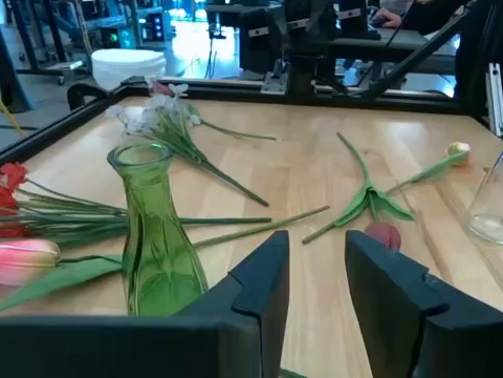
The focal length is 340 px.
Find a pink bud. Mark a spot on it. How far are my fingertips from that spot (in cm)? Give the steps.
Where the fingertips would meet: at (317, 252), depth ≈ 11.0 cm
Pink bud: at (17, 261), depth ≈ 24.6 cm
Forward = object depth − fingertip depth = 24.6 − 11.0 = 13.6 cm
Right of the fingertips ≈ -20.7 cm
Down from the fingertips ≈ 3.1 cm
Total distance = √(forward² + right² + down²) = √(13.6² + (-20.7)² + 3.1²) = 25.0 cm
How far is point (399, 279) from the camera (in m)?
0.071
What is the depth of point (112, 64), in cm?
201.1
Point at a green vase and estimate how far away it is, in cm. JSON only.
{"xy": [163, 273], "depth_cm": 22.8}
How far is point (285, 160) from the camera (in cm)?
48.7
